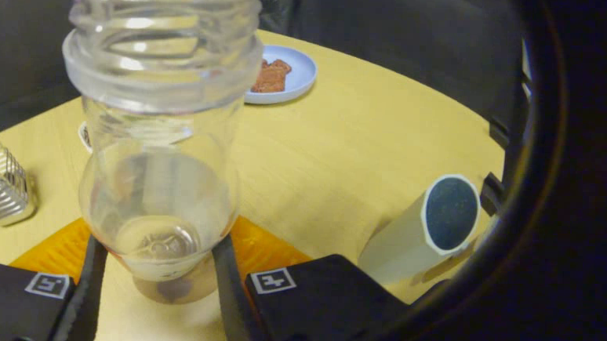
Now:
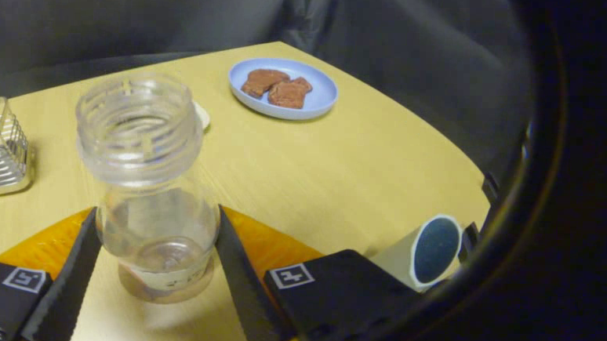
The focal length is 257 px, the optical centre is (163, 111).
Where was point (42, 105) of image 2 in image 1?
[31, 134]
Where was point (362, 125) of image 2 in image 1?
[349, 96]
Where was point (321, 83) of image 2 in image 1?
[298, 61]
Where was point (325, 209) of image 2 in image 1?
[325, 187]
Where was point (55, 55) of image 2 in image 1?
[35, 80]
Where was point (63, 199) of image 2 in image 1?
[69, 218]
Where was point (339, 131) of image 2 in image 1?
[327, 106]
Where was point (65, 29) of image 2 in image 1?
[39, 53]
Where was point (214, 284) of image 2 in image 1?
hidden
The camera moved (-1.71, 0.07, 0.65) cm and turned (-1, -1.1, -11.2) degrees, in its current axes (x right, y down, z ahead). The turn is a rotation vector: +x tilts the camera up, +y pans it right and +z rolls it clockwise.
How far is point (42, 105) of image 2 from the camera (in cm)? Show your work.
Match in image 1: (31, 134)
Lens distortion: too large to triangulate
Estimated depth: about 41.5 cm
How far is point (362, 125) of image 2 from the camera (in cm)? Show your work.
Match in image 1: (349, 96)
Lens distortion: too large to triangulate
Estimated depth: about 35.7 cm
